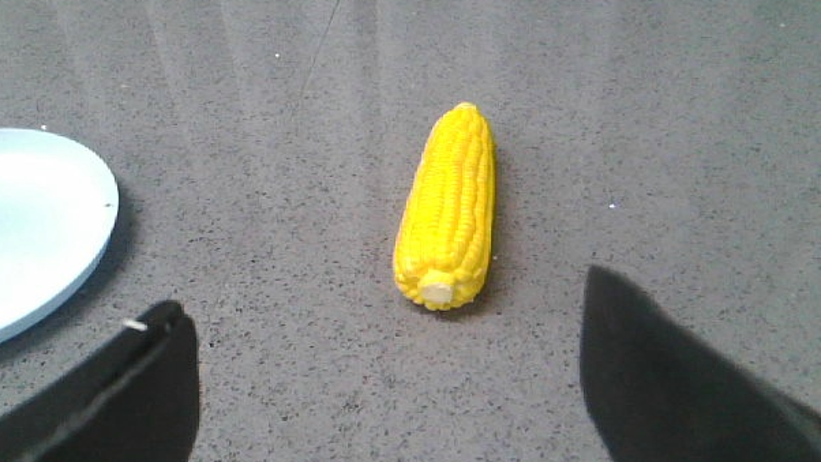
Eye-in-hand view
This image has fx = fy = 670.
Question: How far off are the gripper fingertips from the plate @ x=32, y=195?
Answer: 41.0 cm

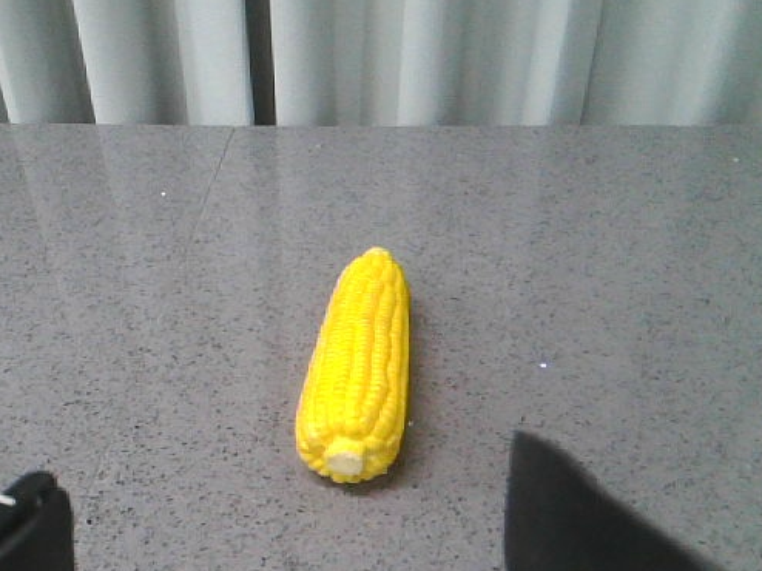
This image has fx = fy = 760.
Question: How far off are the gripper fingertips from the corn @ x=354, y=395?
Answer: 23.0 cm

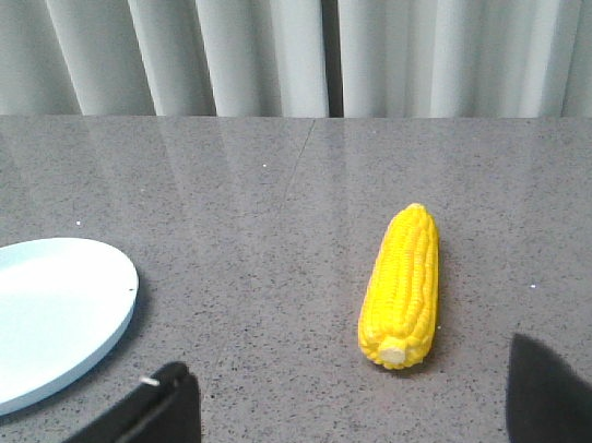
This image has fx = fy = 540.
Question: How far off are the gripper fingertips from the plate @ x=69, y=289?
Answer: 39.8 cm

